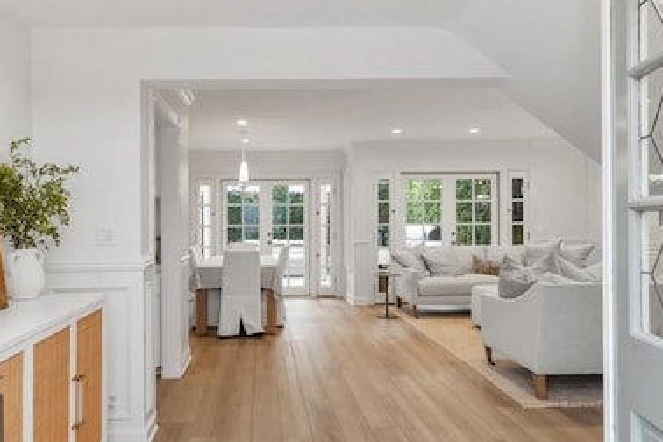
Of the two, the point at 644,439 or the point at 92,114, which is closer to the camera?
the point at 644,439

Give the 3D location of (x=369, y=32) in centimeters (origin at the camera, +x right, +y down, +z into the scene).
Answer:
(19, -101, 317)

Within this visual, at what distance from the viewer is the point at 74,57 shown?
305cm

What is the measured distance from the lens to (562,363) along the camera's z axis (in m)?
3.97

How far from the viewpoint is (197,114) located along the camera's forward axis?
20.3 feet

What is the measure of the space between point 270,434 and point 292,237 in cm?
635

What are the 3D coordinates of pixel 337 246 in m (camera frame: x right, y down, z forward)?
(0.08, 0.42, 9.51)

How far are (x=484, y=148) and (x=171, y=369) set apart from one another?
6211 millimetres

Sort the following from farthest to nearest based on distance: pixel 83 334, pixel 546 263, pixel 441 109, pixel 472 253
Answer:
1. pixel 472 253
2. pixel 441 109
3. pixel 546 263
4. pixel 83 334

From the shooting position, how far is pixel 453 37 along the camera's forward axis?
125 inches

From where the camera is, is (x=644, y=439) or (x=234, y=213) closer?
(x=644, y=439)

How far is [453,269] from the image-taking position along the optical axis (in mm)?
8000

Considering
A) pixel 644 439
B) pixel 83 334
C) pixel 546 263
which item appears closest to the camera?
pixel 644 439

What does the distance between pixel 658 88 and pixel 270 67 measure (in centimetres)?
217

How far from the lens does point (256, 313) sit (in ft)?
20.1

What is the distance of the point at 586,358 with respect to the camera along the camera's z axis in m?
3.99

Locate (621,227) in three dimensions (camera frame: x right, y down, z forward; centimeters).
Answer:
(64, 1, 134)

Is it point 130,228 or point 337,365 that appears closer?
point 130,228

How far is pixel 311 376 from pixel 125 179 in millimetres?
2252

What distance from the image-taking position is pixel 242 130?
7.30 m

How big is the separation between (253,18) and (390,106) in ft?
11.1

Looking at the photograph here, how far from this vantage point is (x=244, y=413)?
3600 mm

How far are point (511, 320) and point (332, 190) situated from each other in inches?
215
